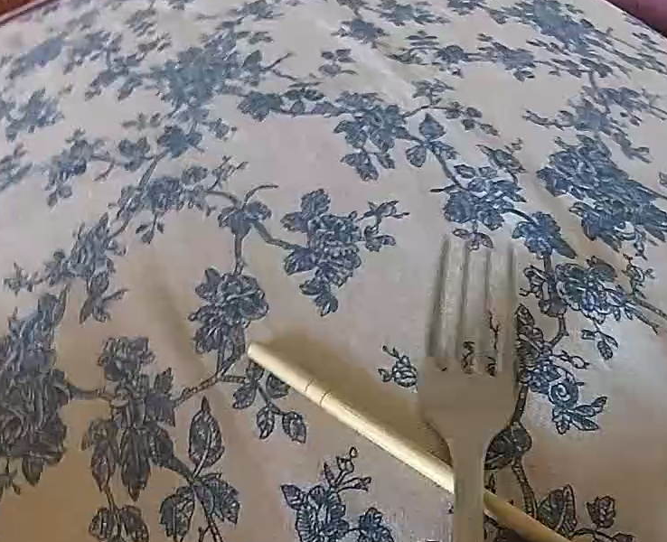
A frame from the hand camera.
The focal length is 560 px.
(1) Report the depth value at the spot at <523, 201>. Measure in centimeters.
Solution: 20.1 cm.
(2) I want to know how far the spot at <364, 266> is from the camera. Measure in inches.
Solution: 7.2 in.
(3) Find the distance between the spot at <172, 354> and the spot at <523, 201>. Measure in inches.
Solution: 5.3 in.
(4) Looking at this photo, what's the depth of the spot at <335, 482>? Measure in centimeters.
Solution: 13.2 cm.
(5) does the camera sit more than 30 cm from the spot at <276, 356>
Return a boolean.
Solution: False
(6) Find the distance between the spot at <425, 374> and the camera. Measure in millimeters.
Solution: 152 mm.
